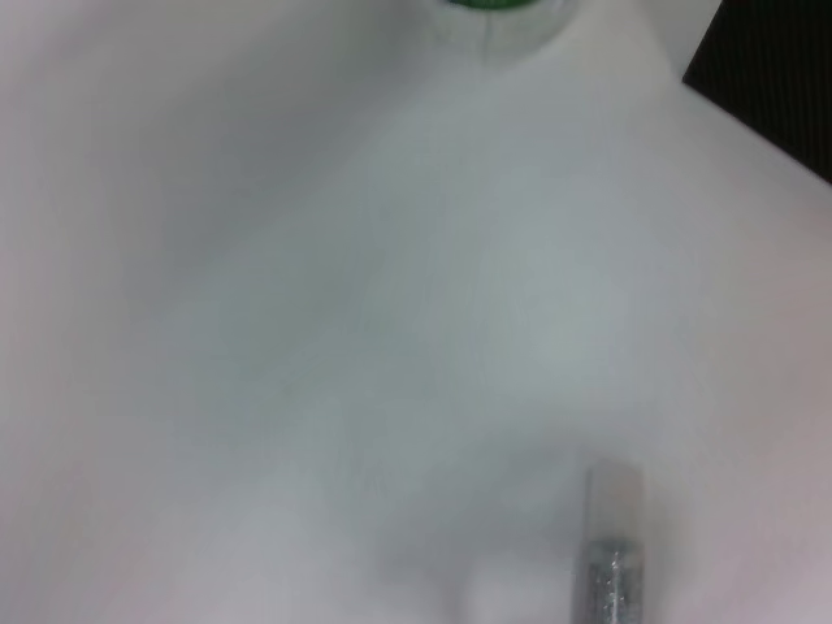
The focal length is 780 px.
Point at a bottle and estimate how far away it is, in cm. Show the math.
Position in the image: (498, 29)
Edge pixels: (436, 29), (558, 29)
Span in the image = 558 − 436 = 122 px
Physical span ≈ 4.1 cm
Distance from the camera = focal length × physical span ÷ span in the image = 780 × 4.1 ÷ 122 = 26.2 cm
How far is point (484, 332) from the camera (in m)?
0.241
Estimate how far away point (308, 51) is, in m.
0.270
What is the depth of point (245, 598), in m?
0.222
